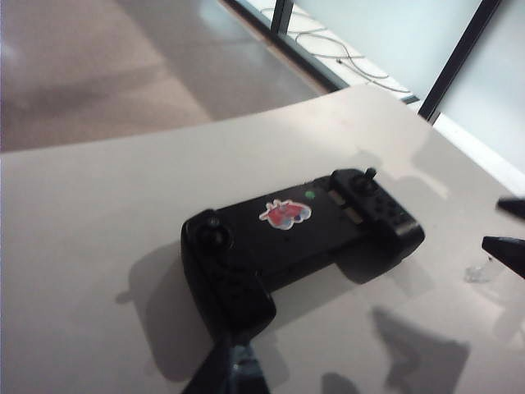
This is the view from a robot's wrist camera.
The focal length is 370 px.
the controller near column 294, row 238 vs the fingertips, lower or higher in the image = higher
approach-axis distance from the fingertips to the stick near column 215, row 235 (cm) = 18
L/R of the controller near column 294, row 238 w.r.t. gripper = right
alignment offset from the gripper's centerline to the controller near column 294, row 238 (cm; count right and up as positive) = [3, -11]
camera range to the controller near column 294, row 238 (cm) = 33
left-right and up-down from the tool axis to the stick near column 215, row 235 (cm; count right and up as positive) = [-4, -9]
